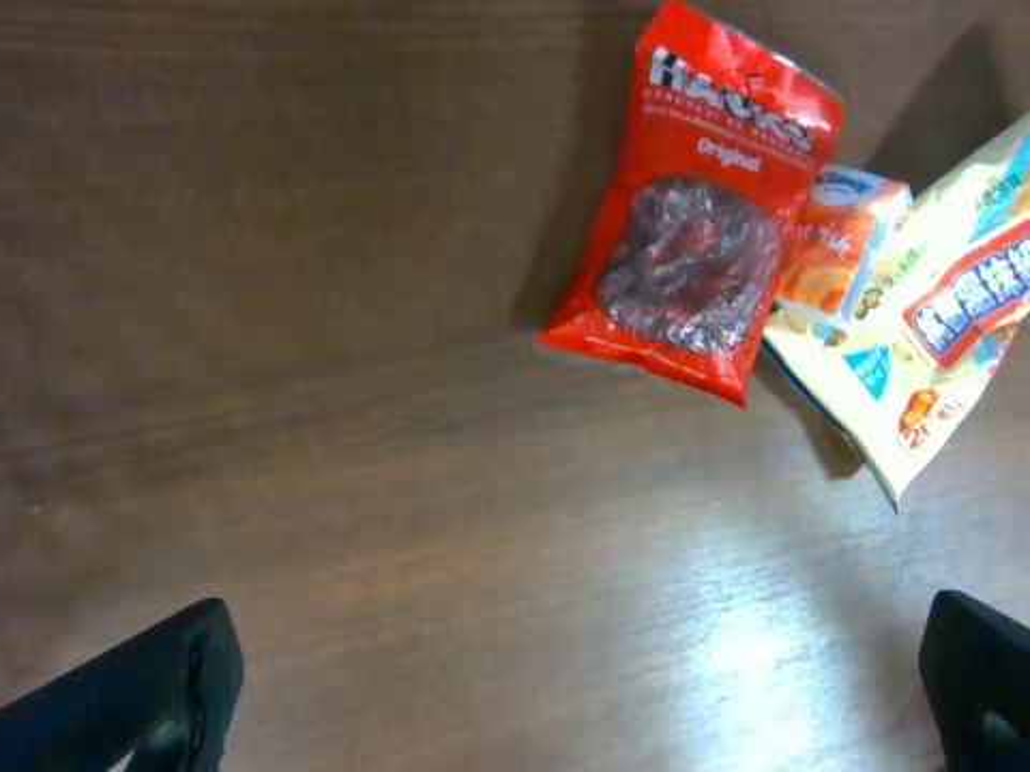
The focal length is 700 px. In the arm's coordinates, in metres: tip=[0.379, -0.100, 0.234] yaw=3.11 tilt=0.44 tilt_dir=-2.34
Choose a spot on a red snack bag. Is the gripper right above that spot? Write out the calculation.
Red snack bag: at (734, 119)
Spot straight below the gripper: (426, 388)
Offset right in the image ≈ 0.135 m
Offset up in the image ≈ 0.124 m
Image right, in the arm's axes = (cos(yaw), sin(yaw)) = (cos(3.11), sin(3.11)) = (-1.000, 0.032)
Image up, in the arm's axes = (-sin(yaw), cos(yaw)) = (-0.032, -1.000)
Move = offset right * image right + offset up * image up = 0.135 * (-1.000, 0.032) + 0.124 * (-0.032, -1.000) = (-0.139, -0.120) m
New position = tip + move = (0.379, -0.100) + (-0.139, -0.120) = (0.240, -0.220) m
Distance to move = sqrt((-0.139)^2 + (-0.120)^2) = 0.184 m
Lined up (within 0.02 m)? 0.184 >= 0.02, so no
